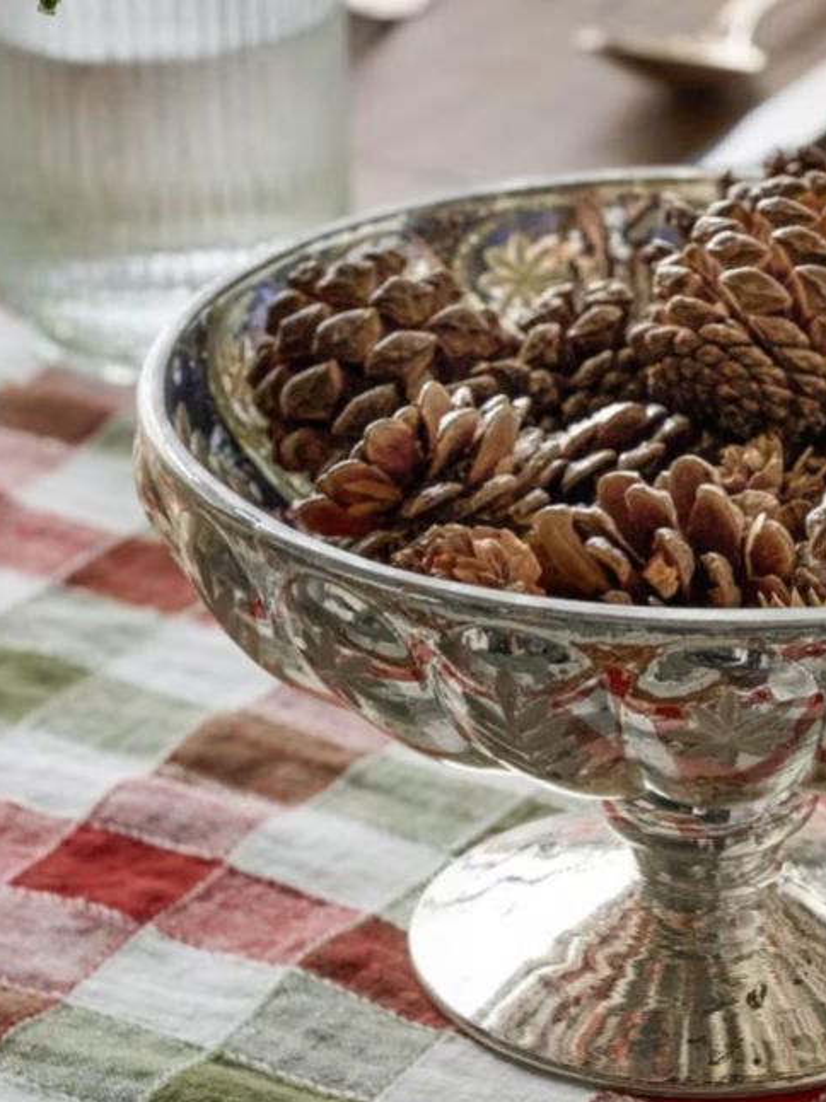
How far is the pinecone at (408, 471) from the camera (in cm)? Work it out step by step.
Edge pixels: (298, 525), (520, 404)
Actual span ≈ 4.9 cm
Span in the image = sqrt((520 - 298)^2 + (525 - 404)^2) = 253 px
Focal length ≈ 4970 px
Depth = focal length * actual span / span in the image = 4970 * 4.9 / 253 = 96.3 cm
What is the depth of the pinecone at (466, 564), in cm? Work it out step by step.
Edge pixels: (393, 554), (540, 580)
Actual span ≈ 2.8 cm
Span in the image = sqrt((540 - 393)^2 + (580 - 554)^2) = 149 px
Depth = focal length * actual span / span in the image = 4970 * 2.8 / 149 = 93.4 cm
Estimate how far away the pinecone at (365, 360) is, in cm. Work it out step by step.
Edge pixels: (274, 453), (496, 314)
Actual span ≈ 5.4 cm
Span in the image = sqrt((496 - 274)^2 + (453 - 314)^2) = 262 px
Depth = focal length * actual span / span in the image = 4970 * 5.4 / 262 = 102.4 cm
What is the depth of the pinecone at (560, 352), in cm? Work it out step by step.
Edge pixels: (475, 376), (641, 376)
Actual span ≈ 3.4 cm
Span in the image = 641 - 475 = 166 px
Depth = focal length * actual span / span in the image = 4970 * 3.4 / 166 = 101.8 cm
